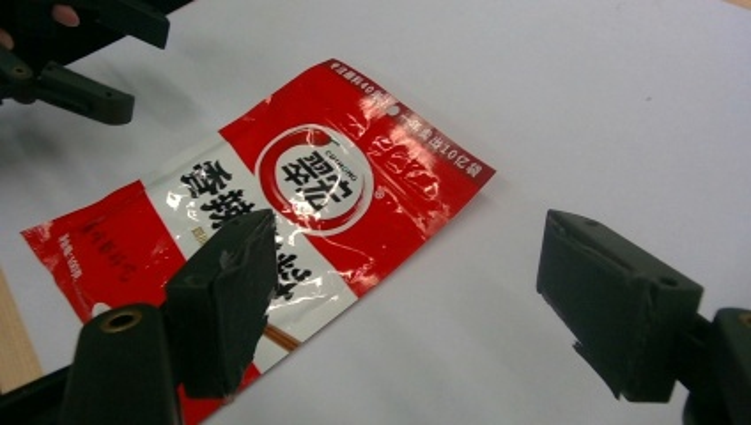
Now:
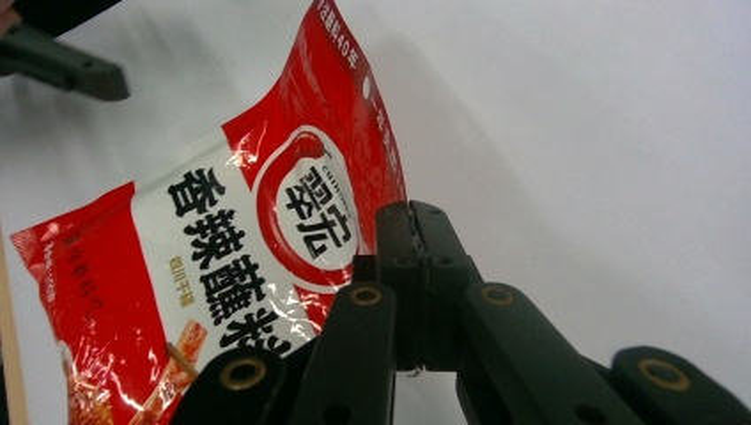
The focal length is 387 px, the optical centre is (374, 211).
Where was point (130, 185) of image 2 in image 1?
[136, 183]
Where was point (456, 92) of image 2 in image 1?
[401, 96]
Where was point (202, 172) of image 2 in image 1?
[210, 164]
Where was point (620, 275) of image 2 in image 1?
[531, 192]
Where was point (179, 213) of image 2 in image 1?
[194, 195]
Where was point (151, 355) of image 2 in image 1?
hidden
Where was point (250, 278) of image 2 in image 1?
hidden
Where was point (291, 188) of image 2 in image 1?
[286, 166]
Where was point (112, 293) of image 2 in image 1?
[143, 258]
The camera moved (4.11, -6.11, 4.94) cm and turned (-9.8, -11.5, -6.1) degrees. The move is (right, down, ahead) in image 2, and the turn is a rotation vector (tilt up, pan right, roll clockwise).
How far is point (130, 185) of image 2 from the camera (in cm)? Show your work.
Match in image 1: (136, 183)
Lens distortion: small
Corrected for the turn = (136, 183) rotated by (9.8, 11.5, 6.1) degrees = (234, 101)
Shift in x = 234 − 130 = 104 px
Pixels from centre = 234 − 374 = -140 px
Depth = (focal length × move right − pixels from centre × move ahead) / shift = (387 × 4.11 − (-140) × 4.94) / 104 = (1590.57 − (-691.6)) / 104 = 2282.17 / 104 = 21.9 cm
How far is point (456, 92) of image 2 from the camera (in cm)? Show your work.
Match in image 1: (401, 96)
Lens distortion: small
Corrected for the turn = (401, 96) rotated by (9.8, 11.5, 6.1) degrees = (504, 21)
Shift in y = 21 − 92 = -71 px
Pixels from centre = 21 − 211 = -190 px
Depth = (focal length × move down − pixels from centre × move ahead) / shift = (387 × (-6.11) − (-190) × 4.94) / (-71) = (-2364.57 − (-938.6)) / (-71) = -1425.97 / (-71) = 20.1 cm
